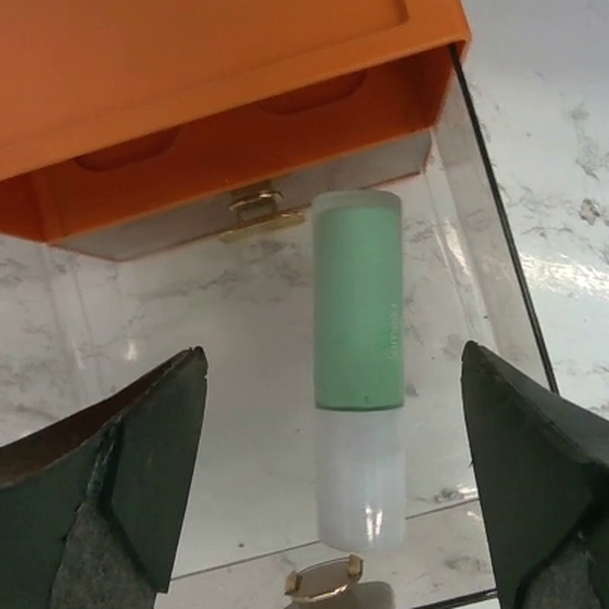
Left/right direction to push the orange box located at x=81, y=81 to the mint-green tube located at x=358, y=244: right.
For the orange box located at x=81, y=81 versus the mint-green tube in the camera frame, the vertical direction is up.
